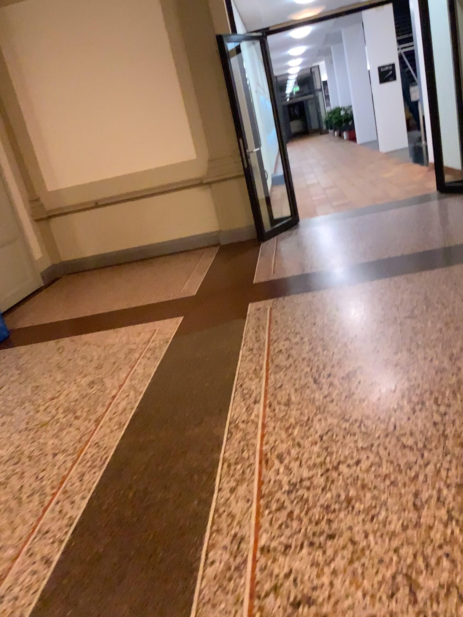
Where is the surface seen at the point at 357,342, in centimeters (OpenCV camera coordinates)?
(76, 24, 308)

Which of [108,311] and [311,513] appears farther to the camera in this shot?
[108,311]

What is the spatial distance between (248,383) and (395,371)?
79cm

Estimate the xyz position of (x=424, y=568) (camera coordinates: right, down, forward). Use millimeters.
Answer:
(573, 789, 1523)

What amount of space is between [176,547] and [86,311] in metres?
3.44

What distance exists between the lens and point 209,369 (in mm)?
3168

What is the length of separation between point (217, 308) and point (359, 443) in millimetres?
2269

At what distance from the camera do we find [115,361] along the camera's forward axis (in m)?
3.66

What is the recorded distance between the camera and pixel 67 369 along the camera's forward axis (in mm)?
3729

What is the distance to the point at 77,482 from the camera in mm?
2342

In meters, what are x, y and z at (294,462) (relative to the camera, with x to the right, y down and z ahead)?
(0.26, 0.67, 2.13)

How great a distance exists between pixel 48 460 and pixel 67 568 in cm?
83

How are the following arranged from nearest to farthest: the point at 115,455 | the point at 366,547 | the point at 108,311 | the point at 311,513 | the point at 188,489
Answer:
the point at 366,547, the point at 311,513, the point at 188,489, the point at 115,455, the point at 108,311

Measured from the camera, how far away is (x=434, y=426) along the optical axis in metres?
2.14

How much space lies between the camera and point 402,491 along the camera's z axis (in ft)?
6.04

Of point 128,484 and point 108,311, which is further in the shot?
point 108,311

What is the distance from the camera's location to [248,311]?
4004 millimetres

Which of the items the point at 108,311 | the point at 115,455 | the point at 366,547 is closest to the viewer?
the point at 366,547

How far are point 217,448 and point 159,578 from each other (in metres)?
0.72

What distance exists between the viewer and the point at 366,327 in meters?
3.25

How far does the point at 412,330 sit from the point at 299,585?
186 centimetres

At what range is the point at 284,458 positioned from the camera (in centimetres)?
217
